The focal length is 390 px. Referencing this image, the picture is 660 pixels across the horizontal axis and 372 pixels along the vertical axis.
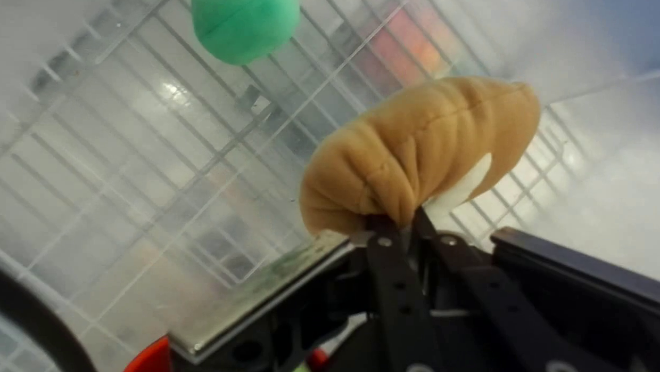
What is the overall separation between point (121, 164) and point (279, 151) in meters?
0.111

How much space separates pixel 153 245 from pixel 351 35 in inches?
8.34

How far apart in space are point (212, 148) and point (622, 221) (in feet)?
1.145

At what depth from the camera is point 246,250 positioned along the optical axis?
11.74 inches

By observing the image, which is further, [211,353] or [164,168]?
[164,168]

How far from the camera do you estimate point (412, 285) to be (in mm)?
99

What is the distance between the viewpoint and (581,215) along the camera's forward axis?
0.332m

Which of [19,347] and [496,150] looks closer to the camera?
[496,150]

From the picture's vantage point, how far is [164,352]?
9.67 inches

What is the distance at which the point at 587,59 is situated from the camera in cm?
31.4

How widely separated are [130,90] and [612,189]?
1.281 ft

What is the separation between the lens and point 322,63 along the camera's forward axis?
28.6cm

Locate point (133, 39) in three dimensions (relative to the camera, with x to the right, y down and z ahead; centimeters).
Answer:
(-13.4, -10.0, 26.7)

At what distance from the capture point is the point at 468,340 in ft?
0.293

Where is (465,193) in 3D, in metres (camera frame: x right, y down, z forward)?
(0.057, 0.003, 0.165)

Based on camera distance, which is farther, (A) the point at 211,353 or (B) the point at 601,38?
(B) the point at 601,38

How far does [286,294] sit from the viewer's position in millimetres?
102
